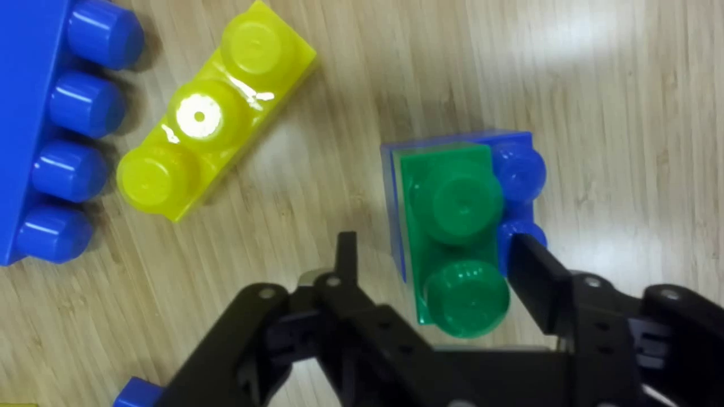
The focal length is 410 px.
**Estimate the real-world distance between pixel x=610, y=98 and pixel x=294, y=66.
A) 400 millimetres
B) 258 millimetres
C) 166 millimetres**
C)

**does the camera sit more than 100 millimetres from pixel x=267, y=229
A) Yes
B) No**
A)

**i need the depth for pixel x=610, y=98
A) 145 millimetres
B) 218 millimetres
C) 327 millimetres
D) 96 millimetres**
B)

**Please report the distance between the lens and pixel x=111, y=254.
A) 217 millimetres
B) 357 millimetres**
A)

**Pixel x=583, y=166 and pixel x=509, y=255: distance?
A) 93 millimetres
B) 47 millimetres**
A)

**From where the camera stands, is pixel x=444, y=310 or pixel x=583, y=166 closer?
A) pixel x=583, y=166
B) pixel x=444, y=310**
B)

**How far is it from pixel x=444, y=310 over to pixel x=267, y=229?
A) 118 millimetres
B) 170 millimetres
C) 244 millimetres
D) 351 millimetres**
A)

